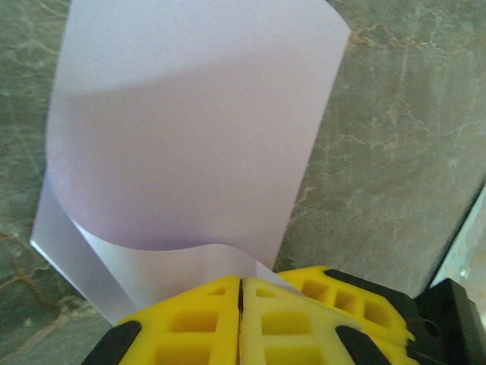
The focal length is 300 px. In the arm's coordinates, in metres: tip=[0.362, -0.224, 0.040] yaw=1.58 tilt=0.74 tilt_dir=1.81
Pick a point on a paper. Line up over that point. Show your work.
Paper: at (190, 129)
Going straight down, the gripper lands at: (201, 264)
Gap right in the picture ~ 0.001 m
Gap up in the picture ~ 0.049 m
Picture right, in the arm's axes = (cos(yaw), sin(yaw)) = (cos(1.58), sin(1.58)) = (-0.009, 1.000)
Picture up, in the arm's axes = (-sin(yaw), cos(yaw)) = (-1.000, -0.009)
Move = gap right * picture right + gap up * picture up = 0.001 * (-0.009, 1.000) + 0.049 * (-1.000, -0.009) = (-0.049, 0.001) m
Goal = tip + move = (0.362, -0.224) + (-0.049, 0.001) = (0.313, -0.223) m
Length of the move = sqrt((-0.049)**2 + 0.001**2) = 0.049 m
Lined up already (within 0.02 m)? 0.049 >= 0.02, so no
